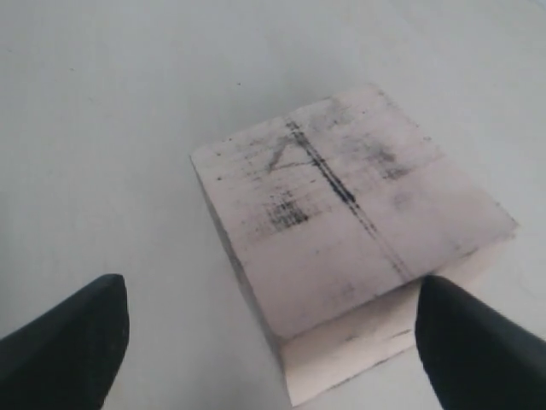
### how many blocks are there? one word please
one

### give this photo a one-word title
block

### quick q: the largest cube at pixel x=341, y=221 under 70 mm from the cam?
No

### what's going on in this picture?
a pale pinkish block with dark smudges and a line on top sits on a light grey surface, with two dark gripper fingers at the bottom edge.

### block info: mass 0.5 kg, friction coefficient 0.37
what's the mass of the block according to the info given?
the block's mass is 0.5 kg.

### What's the range from the camera to the point at x=325, y=296? A rough figure will do.
~110 mm

